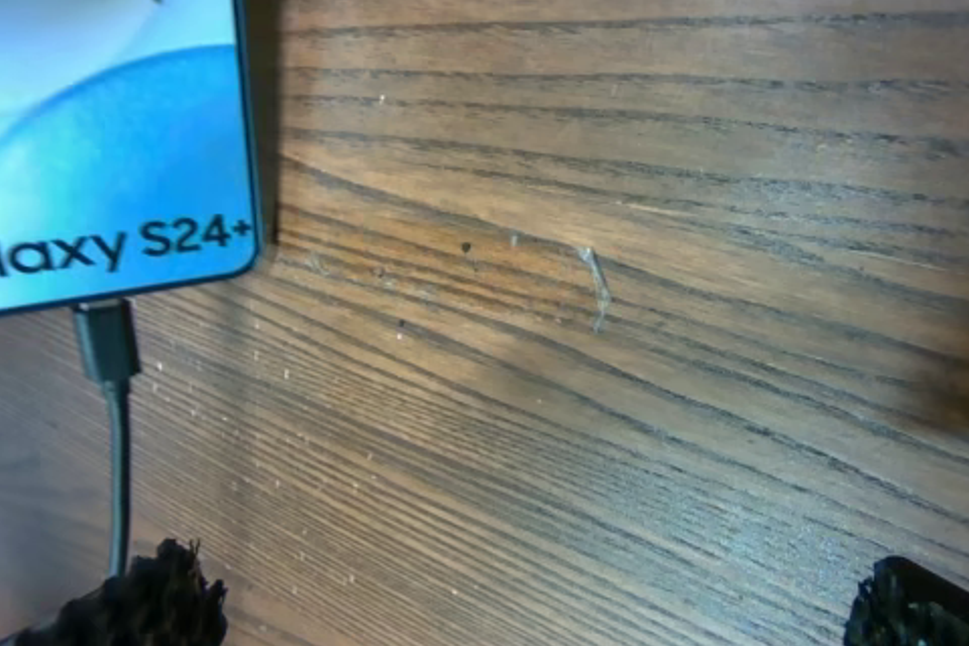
* **the phone left or right of hand:** left
* **Gripper-view vertical move to the phone:** up
* **the phone forward separation from the jaw tips along the tool axis:** 8 cm
